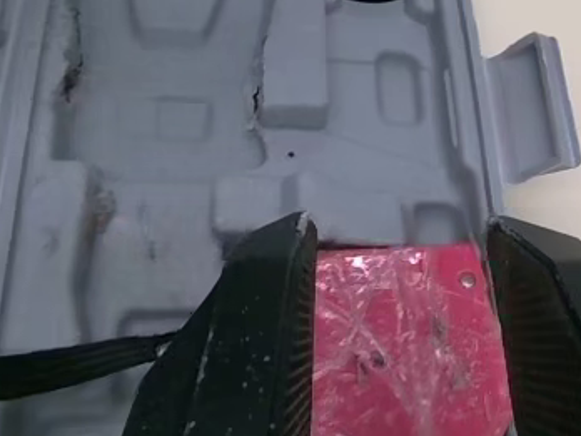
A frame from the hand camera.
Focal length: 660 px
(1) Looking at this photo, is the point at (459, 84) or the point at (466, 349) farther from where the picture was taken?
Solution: point at (459, 84)
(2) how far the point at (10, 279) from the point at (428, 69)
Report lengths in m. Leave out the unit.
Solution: 0.125
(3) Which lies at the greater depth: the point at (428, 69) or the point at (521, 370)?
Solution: point at (428, 69)
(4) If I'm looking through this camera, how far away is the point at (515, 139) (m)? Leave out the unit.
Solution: 0.167
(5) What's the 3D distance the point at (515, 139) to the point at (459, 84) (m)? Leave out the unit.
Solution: 0.025
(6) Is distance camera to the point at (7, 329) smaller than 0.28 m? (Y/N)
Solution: Y
